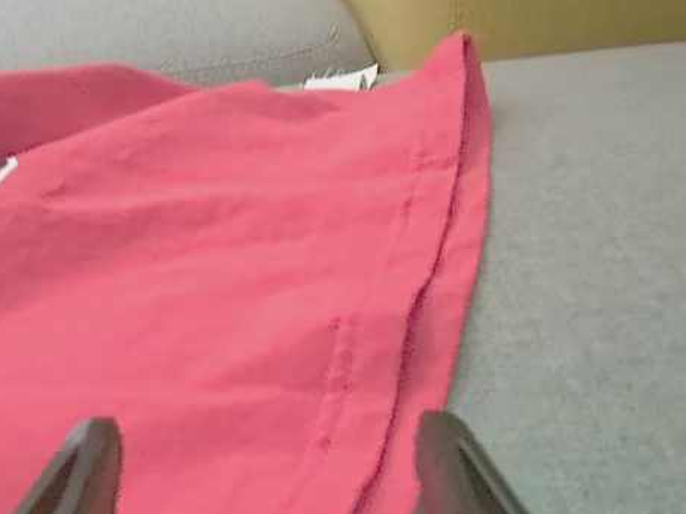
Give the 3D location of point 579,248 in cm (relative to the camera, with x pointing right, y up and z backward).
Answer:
(6.9, 0.2, -22.9)

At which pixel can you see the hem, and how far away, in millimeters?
(407, 277), 203 millimeters

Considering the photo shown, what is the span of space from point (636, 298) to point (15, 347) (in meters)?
0.169

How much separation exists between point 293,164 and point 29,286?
105 millimetres

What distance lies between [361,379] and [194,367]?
0.043 metres

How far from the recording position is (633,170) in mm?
272

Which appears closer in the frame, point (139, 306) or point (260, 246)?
point (139, 306)

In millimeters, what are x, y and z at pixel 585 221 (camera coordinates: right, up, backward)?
(74, 10, -243)

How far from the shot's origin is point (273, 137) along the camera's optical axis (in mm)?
284

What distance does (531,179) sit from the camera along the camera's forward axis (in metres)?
0.268

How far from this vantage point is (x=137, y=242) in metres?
0.225

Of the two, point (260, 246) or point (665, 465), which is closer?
point (665, 465)

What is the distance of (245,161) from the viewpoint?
269mm

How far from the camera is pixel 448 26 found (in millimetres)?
538

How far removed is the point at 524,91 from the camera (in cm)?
34.7

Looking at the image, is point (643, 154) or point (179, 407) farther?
point (643, 154)

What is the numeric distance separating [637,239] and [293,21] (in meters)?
0.432

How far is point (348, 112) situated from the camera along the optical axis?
303 mm
